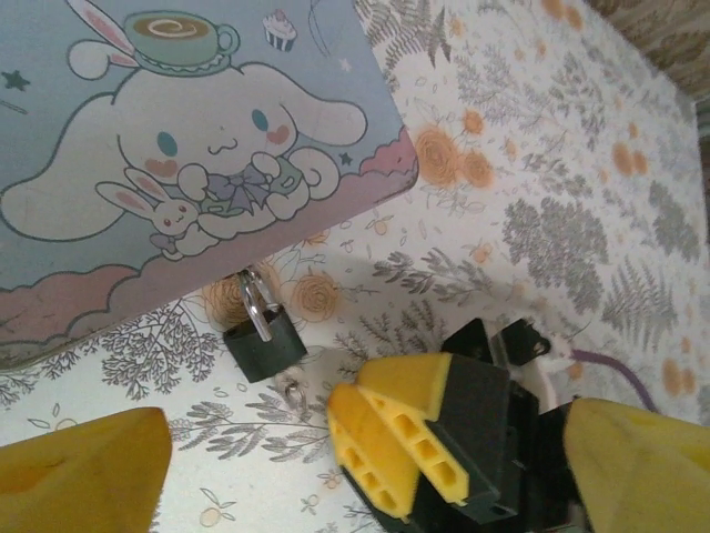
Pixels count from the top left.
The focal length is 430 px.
Q1. Which one's further back, the surface at [639, 54] or the surface at [434, 409]? Reply in plain English.
A1. Seen from the camera, of the surface at [639, 54] and the surface at [434, 409] the further one is the surface at [639, 54].

Q2. Please tell me the depth of the surface at [670, 179] as seen from the camera. [inches] No need to be exact. Reply in plain English.
A2. The image puts the surface at [670, 179] at a depth of 21 inches.

Q3. closer to camera: the surface at [225, 483] or the surface at [297, 117]? Reply in plain English.
A3. Out of the surface at [225, 483] and the surface at [297, 117], closest to the camera is the surface at [297, 117].

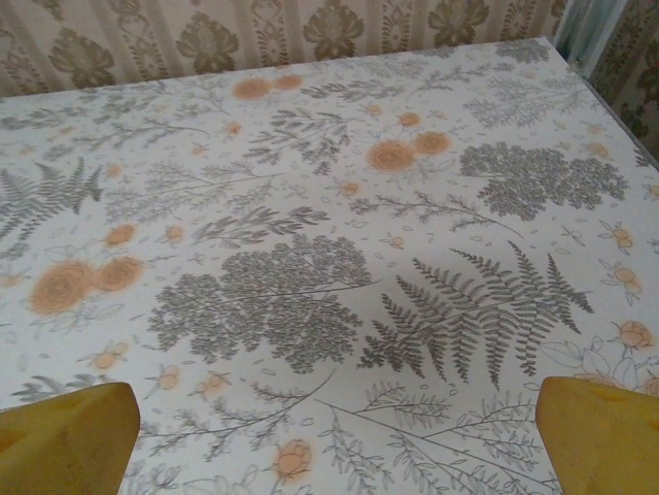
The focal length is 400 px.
Q4. Which one's further back, the surface at [142, 17] or the surface at [473, 199]? Reply in plain English.
A4. Seen from the camera, of the surface at [142, 17] and the surface at [473, 199] the further one is the surface at [142, 17].

Q5. Please tell me the depth of the surface at [176, 456] as seen from the camera. [inches] No need to be exact. Reply in plain English.
A5. The image puts the surface at [176, 456] at a depth of 9 inches.

Q6. closer to camera: the surface at [95, 339] or the surface at [372, 169]? Reply in plain English.
A6. Out of the surface at [95, 339] and the surface at [372, 169], closest to the camera is the surface at [95, 339].

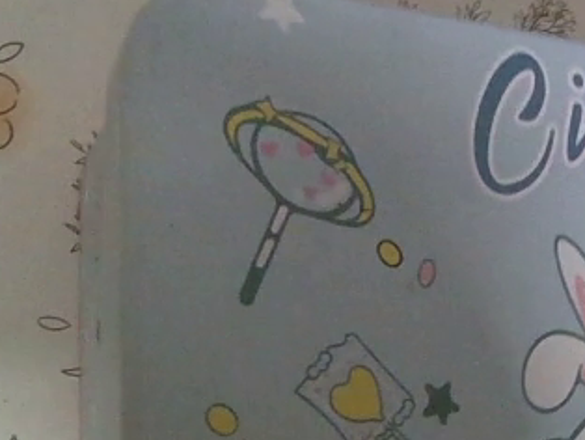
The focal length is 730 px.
Q7. Which one's further back, the surface at [84, 271] or the surface at [123, 399]? Reply in plain English.
A7. Seen from the camera, of the surface at [84, 271] and the surface at [123, 399] the further one is the surface at [84, 271].

Q8. Please tell me the depth of the surface at [470, 82] as seen from the camera. [inches] No need to be exact. Reply in plain English.
A8. The image puts the surface at [470, 82] at a depth of 4 inches.

